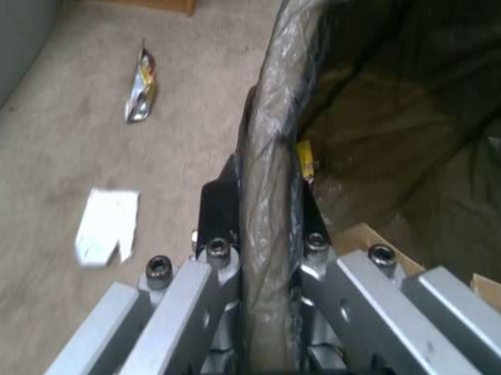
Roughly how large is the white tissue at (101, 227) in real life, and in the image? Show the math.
Real size ≈ 10.4 cm
Edges: (78, 225), (135, 230)
Size in pixels = √((135 - 78)² + (230 - 225)²) = 57 px
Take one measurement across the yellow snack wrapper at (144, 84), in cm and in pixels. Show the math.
Real size ≈ 6.1 cm
Edges: (133, 81), (157, 88)
Size in pixels = √((157 - 133)² + (88 - 81)²) = 25 px
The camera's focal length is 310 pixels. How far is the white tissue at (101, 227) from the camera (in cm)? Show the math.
Distance from the camera = focal length · real size / size in pixels = 310 · 10.4 / 57 = 56.6 cm
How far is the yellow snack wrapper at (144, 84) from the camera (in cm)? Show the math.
Distance from the camera = focal length · real size / size in pixels = 310 · 6.1 / 25 = 75.6 cm
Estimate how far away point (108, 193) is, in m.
0.616
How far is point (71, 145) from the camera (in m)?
0.681
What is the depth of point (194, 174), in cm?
67.0
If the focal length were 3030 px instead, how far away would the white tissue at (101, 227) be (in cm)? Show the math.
Distance from the camera = focal length · real size / size in pixels = 3030 · 10.4 / 57 = 552.8 cm
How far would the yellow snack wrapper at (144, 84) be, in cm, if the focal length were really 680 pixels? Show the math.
Distance from the camera = focal length · real size / size in pixels = 680 · 6.1 / 25 = 165.9 cm
